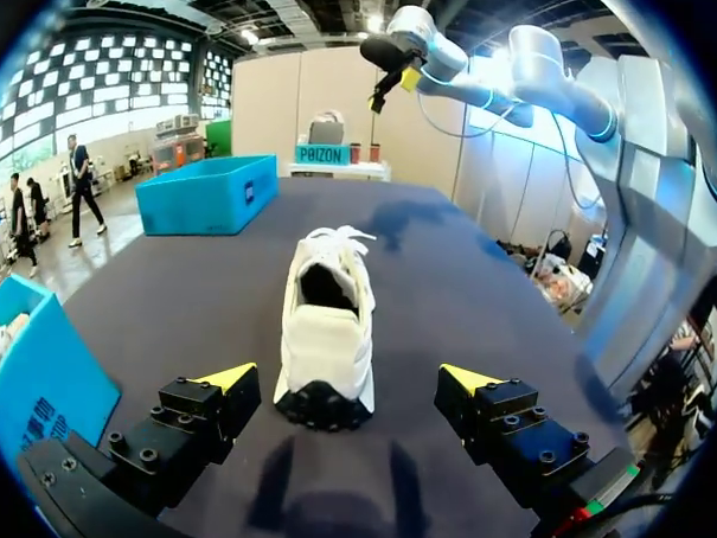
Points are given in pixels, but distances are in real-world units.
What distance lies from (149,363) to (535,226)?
3.06 m

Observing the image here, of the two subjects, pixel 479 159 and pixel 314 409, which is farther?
pixel 479 159

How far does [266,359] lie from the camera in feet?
0.81

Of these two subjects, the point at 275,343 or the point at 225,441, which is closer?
the point at 225,441

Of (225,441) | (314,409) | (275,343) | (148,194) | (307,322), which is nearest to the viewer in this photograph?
(225,441)

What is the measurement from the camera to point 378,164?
1.96 metres

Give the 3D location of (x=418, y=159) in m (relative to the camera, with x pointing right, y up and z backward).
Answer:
(0.560, 1.006, -2.104)

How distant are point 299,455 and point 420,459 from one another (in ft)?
0.34

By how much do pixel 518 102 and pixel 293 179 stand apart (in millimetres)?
943

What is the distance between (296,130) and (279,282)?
7.836 ft

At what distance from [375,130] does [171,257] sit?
7.051ft

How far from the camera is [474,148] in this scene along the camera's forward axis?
1903 millimetres

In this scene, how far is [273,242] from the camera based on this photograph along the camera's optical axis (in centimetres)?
49.0

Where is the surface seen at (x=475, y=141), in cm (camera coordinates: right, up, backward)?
(105.4, 113.8, -185.6)

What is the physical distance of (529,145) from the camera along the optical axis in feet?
5.99

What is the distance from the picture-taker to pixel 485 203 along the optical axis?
223.8 centimetres

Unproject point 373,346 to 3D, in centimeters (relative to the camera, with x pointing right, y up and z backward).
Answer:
(1.8, -9.0, -28.1)

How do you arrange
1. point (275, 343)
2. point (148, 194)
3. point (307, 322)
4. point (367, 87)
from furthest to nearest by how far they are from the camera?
point (367, 87) > point (148, 194) > point (275, 343) > point (307, 322)

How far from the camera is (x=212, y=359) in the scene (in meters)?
0.23

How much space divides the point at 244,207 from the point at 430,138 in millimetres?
1997

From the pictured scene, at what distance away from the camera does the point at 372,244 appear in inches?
20.17

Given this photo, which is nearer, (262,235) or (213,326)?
(213,326)

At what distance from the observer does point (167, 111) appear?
9.995ft
